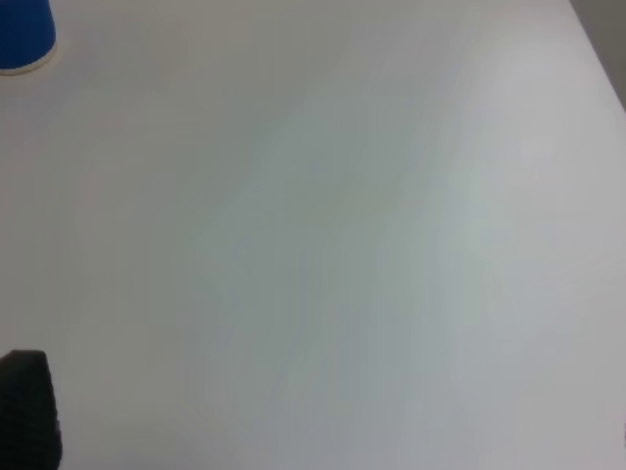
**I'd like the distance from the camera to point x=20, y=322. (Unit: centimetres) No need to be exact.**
About 39 centimetres.

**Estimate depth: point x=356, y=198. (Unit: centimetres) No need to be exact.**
Point x=356, y=198 sits about 44 centimetres away.

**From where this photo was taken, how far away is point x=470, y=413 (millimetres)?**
The camera is 355 millimetres from point x=470, y=413.

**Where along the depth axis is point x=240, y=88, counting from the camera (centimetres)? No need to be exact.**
Maybe 50 centimetres.

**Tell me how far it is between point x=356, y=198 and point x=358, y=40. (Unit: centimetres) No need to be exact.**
That's roughly 16 centimetres.

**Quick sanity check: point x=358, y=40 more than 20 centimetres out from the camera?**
yes

